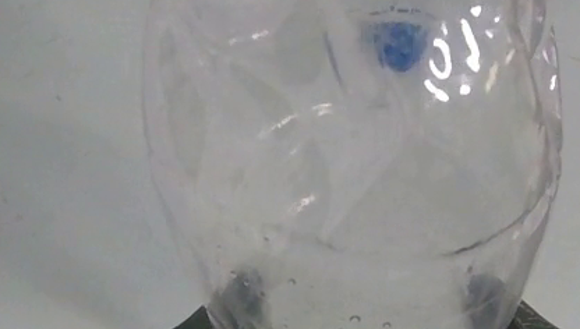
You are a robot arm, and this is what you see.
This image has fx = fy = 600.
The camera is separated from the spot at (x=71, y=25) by sixteen inches.
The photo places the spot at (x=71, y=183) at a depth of fifteen inches.
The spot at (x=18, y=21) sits seventeen inches from the camera.
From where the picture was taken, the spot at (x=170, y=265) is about fourteen inches away.
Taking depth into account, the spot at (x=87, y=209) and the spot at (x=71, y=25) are five inches apart.
